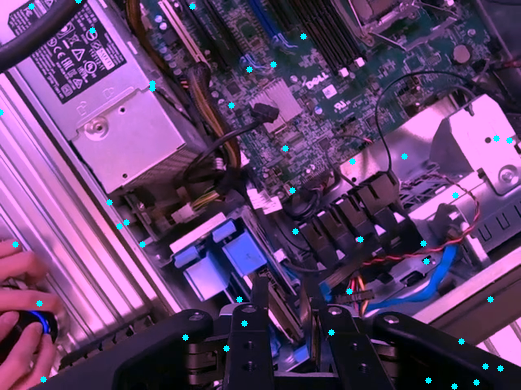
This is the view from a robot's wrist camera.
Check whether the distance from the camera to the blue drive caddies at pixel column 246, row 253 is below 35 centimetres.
yes
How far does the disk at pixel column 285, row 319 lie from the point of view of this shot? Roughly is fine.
23 centimetres
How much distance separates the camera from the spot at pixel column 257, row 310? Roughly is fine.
11 centimetres
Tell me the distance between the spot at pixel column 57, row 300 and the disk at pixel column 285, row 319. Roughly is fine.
28 centimetres
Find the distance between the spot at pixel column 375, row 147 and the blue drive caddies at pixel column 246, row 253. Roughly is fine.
23 centimetres
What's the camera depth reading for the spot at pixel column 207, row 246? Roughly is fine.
24 centimetres
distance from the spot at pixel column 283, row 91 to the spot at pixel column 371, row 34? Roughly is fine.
11 centimetres
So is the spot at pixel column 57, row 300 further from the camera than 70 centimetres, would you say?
no
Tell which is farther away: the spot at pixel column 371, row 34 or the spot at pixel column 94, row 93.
the spot at pixel column 371, row 34
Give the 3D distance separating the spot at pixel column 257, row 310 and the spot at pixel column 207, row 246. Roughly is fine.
14 centimetres
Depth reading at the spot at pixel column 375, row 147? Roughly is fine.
37 centimetres
